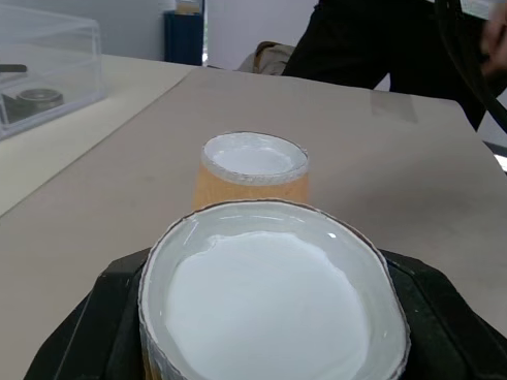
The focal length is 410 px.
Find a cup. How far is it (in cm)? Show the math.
Location: (276, 342)
Opposite edges: (141, 340), (408, 340)
Apparent size = 408 - 141 = 267 px
Physical size: about 4.4 cm
Distance = focal length * physical size / apparent size = 410 * 4.4 / 267 = 6.8 cm
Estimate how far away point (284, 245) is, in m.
0.086
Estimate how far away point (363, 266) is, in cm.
7.9
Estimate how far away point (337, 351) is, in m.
0.069
